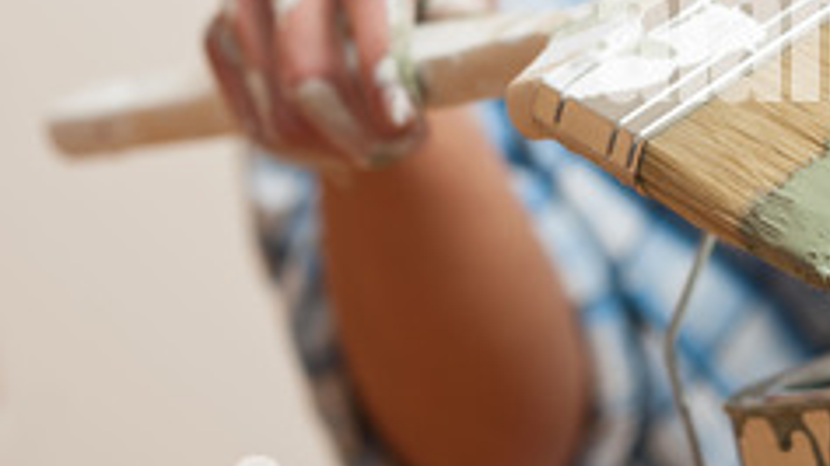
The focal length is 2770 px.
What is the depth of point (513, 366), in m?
1.01
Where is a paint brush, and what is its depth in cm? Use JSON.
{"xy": [716, 103], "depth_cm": 65.4}
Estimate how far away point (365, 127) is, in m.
0.74
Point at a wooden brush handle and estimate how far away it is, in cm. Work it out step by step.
Location: (208, 113)
Endpoints: (50, 131), (565, 19)
Span in pixels = sqrt((565 - 50)^2 + (131 - 19)^2) = 527 px
True span ≈ 15.6 cm
Distance = focal length * true span / span in pixels = 2770 * 15.6 / 527 = 82.0 cm
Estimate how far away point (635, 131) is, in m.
0.65
